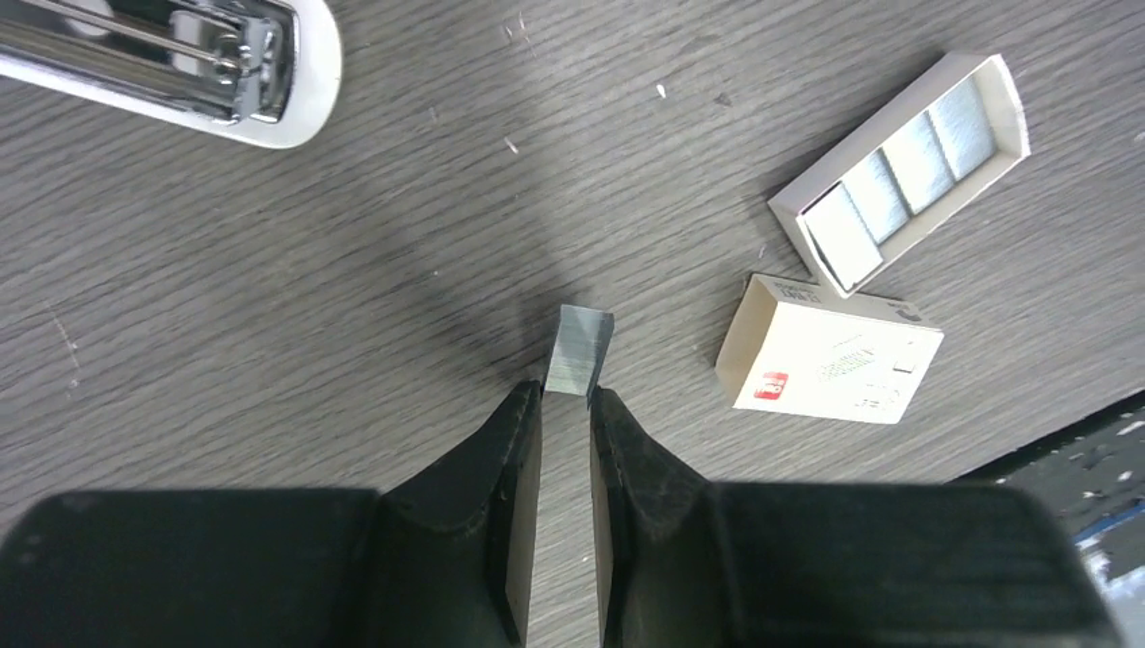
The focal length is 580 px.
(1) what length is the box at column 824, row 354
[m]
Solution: 0.057 m.
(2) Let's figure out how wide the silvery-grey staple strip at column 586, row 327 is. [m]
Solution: 0.012 m.
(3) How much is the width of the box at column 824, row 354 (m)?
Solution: 0.033 m.
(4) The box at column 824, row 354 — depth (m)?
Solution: 0.151 m.
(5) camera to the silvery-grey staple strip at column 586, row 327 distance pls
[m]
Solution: 0.137 m.
